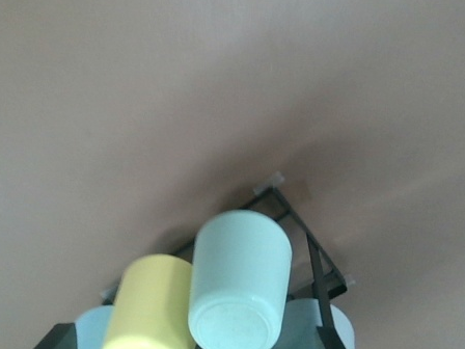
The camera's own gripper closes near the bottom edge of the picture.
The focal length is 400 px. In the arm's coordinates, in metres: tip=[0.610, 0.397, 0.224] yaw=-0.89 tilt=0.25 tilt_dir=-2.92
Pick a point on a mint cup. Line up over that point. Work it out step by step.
Mint cup: at (239, 286)
Where the gripper would land: (228, 214)
Gap right in the picture ~ 0.012 m
Gap up in the picture ~ -0.022 m
Picture right, in the arm's axes = (cos(yaw), sin(yaw)) = (cos(-0.89), sin(-0.89)) = (0.629, -0.777)
Picture up, in the arm's axes = (-sin(yaw), cos(yaw)) = (0.777, 0.629)
Move = gap right * picture right + gap up * picture up = 0.012 * (0.629, -0.777) + (-0.022) * (0.777, 0.629) = (-0.010, -0.023) m
New position = tip + move = (0.610, 0.397) + (-0.010, -0.023) = (0.600, 0.374) m
Length of the move = sqrt((-0.010)**2 + (-0.023)**2) = 0.025 m
Lined up before the move (within 0.02 m)? 0.025 >= 0.02, so no
